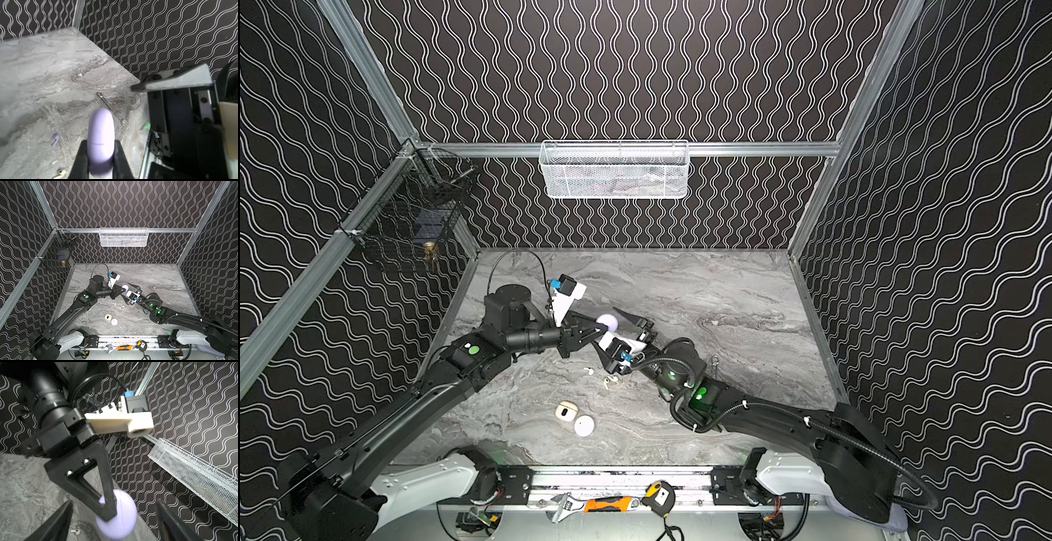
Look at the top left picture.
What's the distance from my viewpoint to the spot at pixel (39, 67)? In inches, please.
16.0in
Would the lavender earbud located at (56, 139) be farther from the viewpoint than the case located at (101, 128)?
yes
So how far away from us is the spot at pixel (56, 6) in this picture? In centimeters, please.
54.7cm
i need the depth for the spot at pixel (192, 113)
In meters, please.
0.141m
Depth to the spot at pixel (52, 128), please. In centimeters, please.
31.9cm
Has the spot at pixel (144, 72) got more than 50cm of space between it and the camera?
yes
